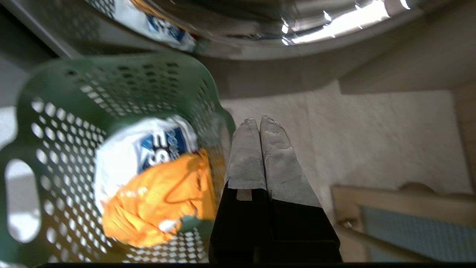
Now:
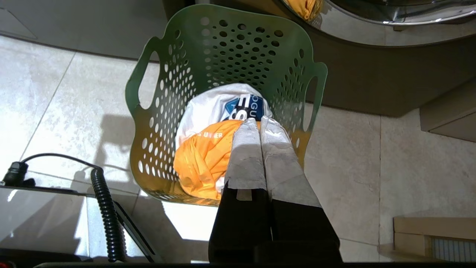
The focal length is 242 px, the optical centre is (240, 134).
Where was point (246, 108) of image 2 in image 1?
[164, 146]
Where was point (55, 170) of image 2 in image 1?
out of view
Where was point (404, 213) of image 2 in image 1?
[338, 178]
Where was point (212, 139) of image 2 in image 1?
[138, 196]
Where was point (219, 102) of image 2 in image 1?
[132, 145]
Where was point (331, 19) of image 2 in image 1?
[225, 51]
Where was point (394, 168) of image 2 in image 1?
[324, 140]
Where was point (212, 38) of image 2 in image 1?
[92, 83]
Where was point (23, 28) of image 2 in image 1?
out of view
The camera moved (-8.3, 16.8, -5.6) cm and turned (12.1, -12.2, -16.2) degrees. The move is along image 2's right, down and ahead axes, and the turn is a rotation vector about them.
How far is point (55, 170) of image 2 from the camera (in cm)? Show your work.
Match in image 1: out of view, so can't triangulate
Depth ≈ 64.2 cm
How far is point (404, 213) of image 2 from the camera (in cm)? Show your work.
Match in image 1: (338, 178)
Lens distortion: small
Corrected for the turn = (338, 178) rotated by (-12.1, 12.2, 16.2) degrees = (387, 282)
Disparity in y = 282 - 213 = 69 px
Pixels from centre = 282 - 134 = 148 px
Depth = (focal length * move down - pixels from centre * move ahead) / disparity = (242 * 16.8 - 148 * (-5.6)) / 69 = (4065.6 - (-828.8)) / 69 = 4894.4 / 69 = 70.9 cm
